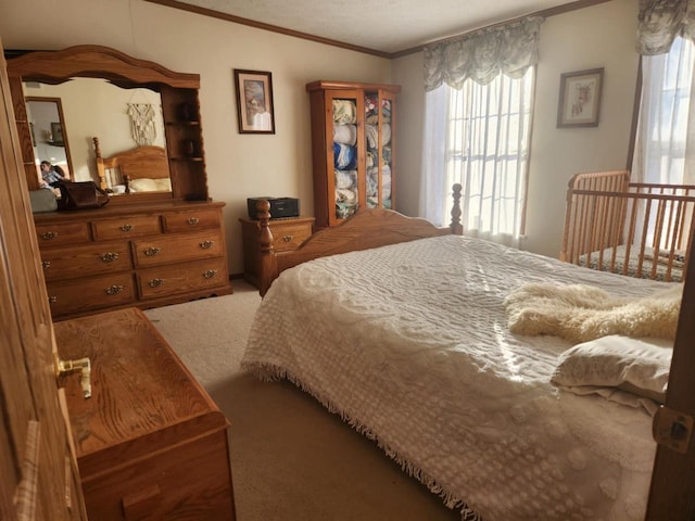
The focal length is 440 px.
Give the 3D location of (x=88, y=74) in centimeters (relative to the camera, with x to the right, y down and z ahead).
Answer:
(-199, -143, 340)

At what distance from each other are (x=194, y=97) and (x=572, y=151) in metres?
3.19

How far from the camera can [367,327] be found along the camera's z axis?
175 cm

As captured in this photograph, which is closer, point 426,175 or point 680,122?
point 680,122

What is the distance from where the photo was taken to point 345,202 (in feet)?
15.1

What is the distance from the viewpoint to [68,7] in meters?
3.32

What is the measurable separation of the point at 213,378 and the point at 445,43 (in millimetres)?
3690

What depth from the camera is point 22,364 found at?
1.30ft

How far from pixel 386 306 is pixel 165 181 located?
285 centimetres

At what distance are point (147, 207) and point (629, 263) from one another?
3.50 metres

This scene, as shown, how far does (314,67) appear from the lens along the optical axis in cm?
450

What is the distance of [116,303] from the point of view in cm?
344

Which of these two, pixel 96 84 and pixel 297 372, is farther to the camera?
pixel 96 84

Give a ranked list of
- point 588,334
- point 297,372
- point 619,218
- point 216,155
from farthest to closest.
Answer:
point 216,155, point 619,218, point 297,372, point 588,334

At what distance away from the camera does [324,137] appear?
4387 millimetres

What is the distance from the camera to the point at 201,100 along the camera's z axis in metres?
3.95

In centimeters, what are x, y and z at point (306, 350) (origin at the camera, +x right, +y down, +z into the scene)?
(-19, 42, 207)

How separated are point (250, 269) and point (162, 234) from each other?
0.98 metres

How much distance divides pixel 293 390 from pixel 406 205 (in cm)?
330

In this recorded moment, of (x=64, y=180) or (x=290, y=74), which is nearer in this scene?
(x=64, y=180)

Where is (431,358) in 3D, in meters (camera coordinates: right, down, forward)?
(0.28, 0.33, 1.49)

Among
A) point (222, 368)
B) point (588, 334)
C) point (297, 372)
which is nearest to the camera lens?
point (588, 334)

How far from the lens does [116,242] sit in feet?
11.0
